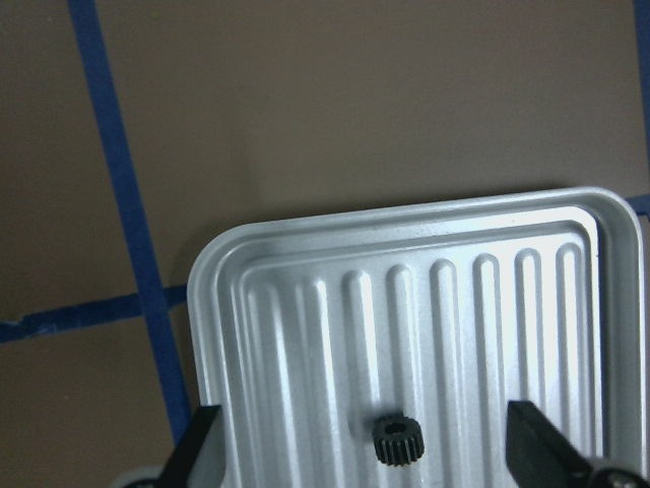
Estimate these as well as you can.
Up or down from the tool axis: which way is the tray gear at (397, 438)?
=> It's down.
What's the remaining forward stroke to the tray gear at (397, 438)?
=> Roughly 0.035 meters ahead of the tips.
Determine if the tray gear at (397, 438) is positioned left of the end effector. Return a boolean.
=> false
